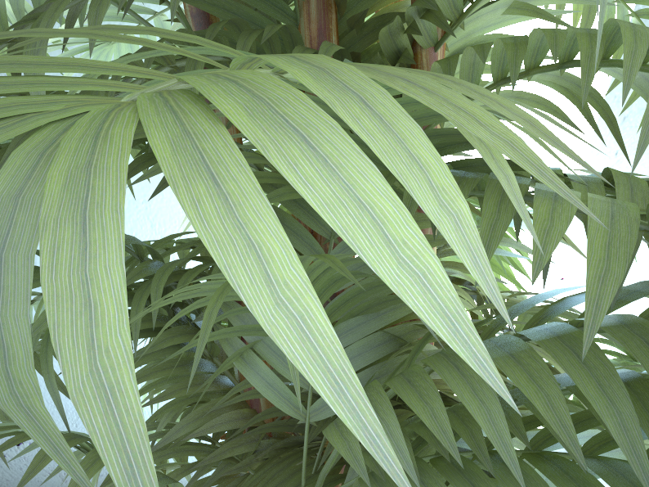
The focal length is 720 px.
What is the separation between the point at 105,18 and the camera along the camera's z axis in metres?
0.77

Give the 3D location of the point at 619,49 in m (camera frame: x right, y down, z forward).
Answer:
(0.29, -0.19, 0.73)

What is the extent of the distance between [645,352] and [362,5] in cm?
34

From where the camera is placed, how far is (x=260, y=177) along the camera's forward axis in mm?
436

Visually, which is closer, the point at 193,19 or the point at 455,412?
the point at 455,412

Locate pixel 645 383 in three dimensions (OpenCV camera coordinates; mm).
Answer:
(126, 55, 284)

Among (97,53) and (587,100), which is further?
(97,53)

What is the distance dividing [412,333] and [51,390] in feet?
0.74

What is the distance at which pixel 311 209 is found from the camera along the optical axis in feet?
1.54

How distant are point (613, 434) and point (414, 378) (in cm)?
9

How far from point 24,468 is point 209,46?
7.69ft

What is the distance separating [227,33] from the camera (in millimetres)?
524

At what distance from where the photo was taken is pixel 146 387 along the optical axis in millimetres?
586

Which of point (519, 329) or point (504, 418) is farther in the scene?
point (519, 329)

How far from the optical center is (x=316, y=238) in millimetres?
527

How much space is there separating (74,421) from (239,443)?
69.1 inches

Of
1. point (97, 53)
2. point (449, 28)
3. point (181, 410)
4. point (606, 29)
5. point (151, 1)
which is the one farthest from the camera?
point (97, 53)

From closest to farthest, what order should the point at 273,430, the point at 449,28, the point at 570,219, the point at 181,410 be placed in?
the point at 570,219
the point at 449,28
the point at 273,430
the point at 181,410

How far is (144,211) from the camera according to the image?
1.65 m

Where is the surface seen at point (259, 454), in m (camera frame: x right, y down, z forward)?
(-0.05, 0.15, 0.53)

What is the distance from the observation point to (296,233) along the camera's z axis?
18.3 inches

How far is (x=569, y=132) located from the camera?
0.21 meters

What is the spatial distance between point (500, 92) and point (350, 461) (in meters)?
0.28
